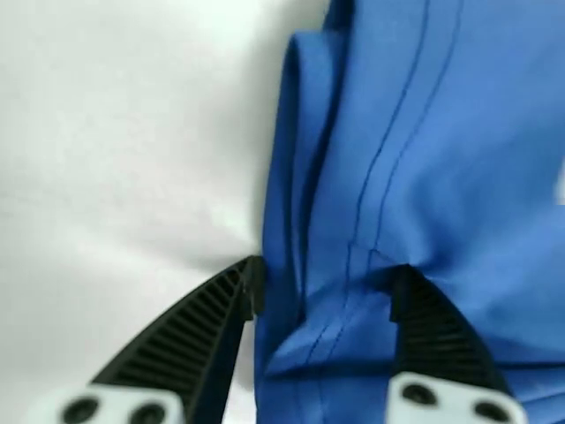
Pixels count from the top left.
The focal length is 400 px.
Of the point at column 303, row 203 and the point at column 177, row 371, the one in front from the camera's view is the point at column 177, row 371.
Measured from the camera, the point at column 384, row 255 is 5 inches away.
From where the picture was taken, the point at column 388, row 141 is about 4 inches away.
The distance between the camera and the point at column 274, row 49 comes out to 4 inches.
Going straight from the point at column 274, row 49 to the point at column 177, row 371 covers 3 inches.
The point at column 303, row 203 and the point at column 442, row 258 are 2 inches apart.
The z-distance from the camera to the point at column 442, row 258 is 5 inches.
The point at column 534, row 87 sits 4 inches from the camera.
